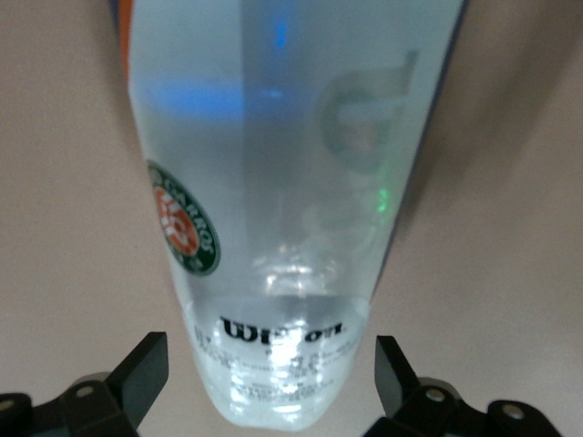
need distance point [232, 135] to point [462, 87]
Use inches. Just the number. 3.9
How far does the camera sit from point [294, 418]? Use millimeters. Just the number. 135
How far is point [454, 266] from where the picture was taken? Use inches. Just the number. 7.1
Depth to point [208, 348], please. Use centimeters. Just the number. 11.1
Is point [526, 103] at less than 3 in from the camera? nope
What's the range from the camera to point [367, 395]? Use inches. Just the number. 11.0
